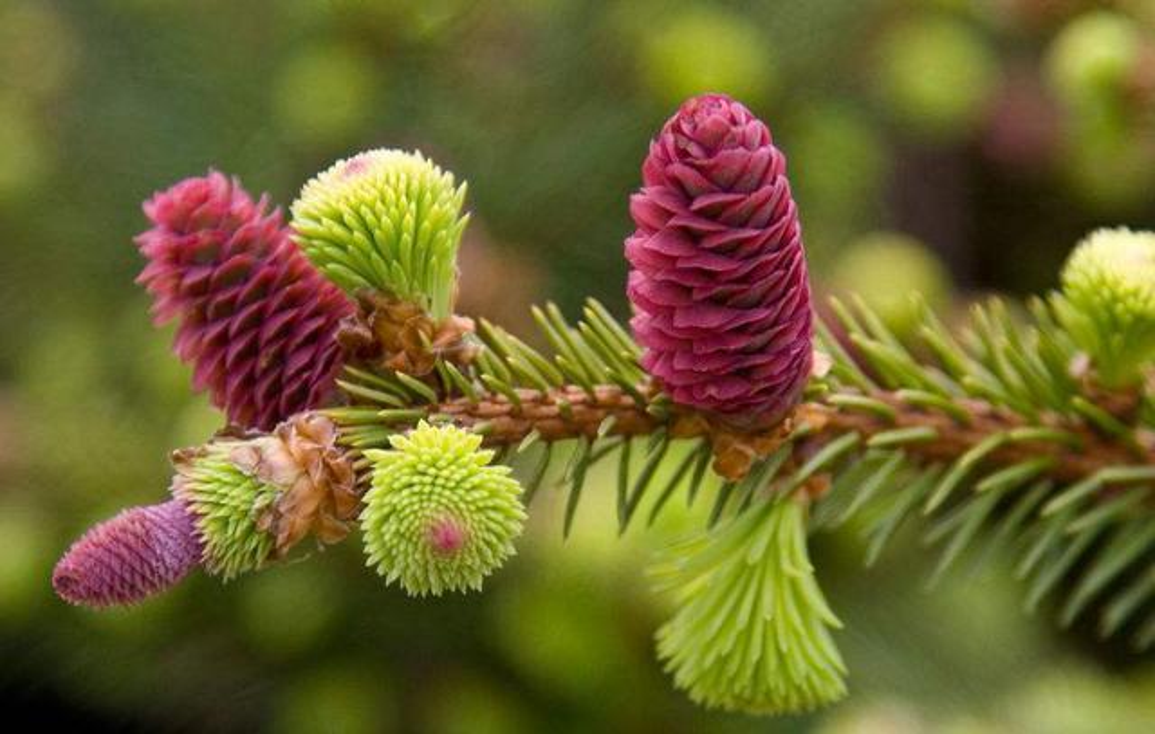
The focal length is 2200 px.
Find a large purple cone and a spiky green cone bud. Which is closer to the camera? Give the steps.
Large purple cone: at (720, 267), depth ≈ 27.8 cm
Spiky green cone bud: at (751, 617), depth ≈ 30.9 cm
Comparison: 27.8 < 30.9
Answer: large purple cone
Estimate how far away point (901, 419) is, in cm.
31.7
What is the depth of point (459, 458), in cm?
27.0
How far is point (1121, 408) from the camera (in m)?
0.320
